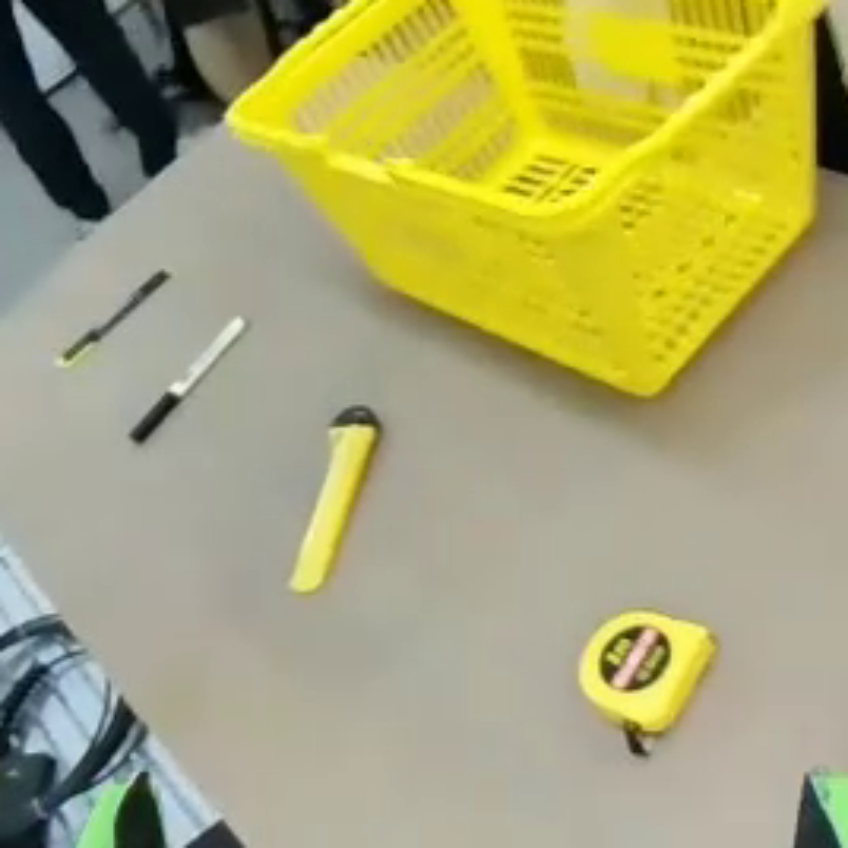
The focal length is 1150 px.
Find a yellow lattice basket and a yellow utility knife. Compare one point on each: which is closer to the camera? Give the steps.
Yellow lattice basket: at (545, 143), depth ≈ 90.9 cm
Yellow utility knife: at (330, 495), depth ≈ 78.8 cm
Compare the depths: 78.8 < 90.9
Answer: yellow utility knife
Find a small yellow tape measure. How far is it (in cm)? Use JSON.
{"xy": [643, 672], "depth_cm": 57.0}
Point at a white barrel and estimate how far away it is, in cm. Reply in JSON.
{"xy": [188, 378], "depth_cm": 101.7}
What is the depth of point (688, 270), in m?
0.658
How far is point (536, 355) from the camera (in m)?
0.819
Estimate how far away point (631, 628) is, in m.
0.595
